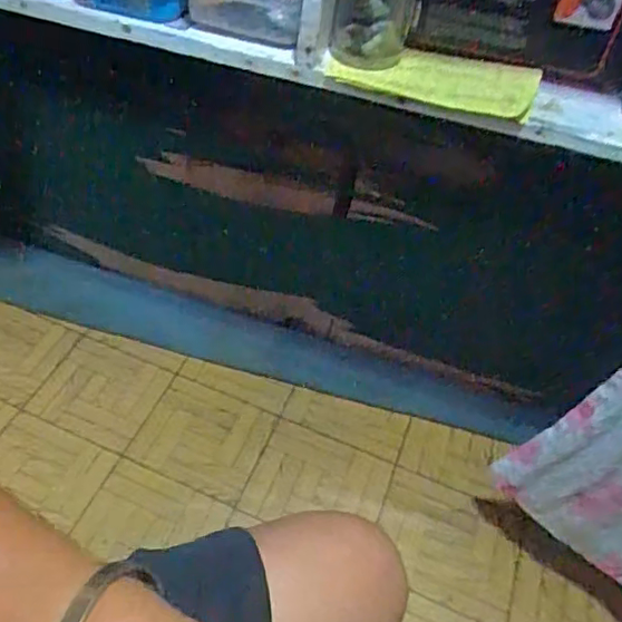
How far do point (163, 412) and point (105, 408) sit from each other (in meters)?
0.105

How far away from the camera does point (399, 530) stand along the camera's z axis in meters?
1.050

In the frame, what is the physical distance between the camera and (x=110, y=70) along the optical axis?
858 mm

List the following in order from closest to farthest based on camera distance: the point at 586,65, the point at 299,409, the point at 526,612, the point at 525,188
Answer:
the point at 586,65 < the point at 526,612 < the point at 525,188 < the point at 299,409

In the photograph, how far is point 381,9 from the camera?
674 millimetres

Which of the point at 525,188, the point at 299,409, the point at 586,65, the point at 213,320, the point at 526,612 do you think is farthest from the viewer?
the point at 213,320

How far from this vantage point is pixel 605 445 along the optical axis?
0.809 metres

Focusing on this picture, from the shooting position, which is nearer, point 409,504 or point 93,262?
point 409,504

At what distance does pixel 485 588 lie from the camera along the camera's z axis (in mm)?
994

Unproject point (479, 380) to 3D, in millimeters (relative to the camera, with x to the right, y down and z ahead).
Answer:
(308, 133, 1247)

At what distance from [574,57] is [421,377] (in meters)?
0.693

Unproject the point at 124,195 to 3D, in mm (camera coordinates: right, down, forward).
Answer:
(-350, -213, 1201)

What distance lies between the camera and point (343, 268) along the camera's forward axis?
122.6 cm

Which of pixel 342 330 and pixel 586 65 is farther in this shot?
pixel 342 330

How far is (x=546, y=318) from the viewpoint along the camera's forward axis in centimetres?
119.3

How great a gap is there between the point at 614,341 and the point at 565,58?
60.9 cm

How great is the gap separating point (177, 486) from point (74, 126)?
0.604 meters

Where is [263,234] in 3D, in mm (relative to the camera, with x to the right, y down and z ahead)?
(-90, -137, 1204)

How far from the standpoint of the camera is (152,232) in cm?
126.4

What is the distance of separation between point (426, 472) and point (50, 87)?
849 mm

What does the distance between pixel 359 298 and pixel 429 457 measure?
322 mm

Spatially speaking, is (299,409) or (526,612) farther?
(299,409)

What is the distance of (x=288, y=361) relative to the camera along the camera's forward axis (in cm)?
133.9
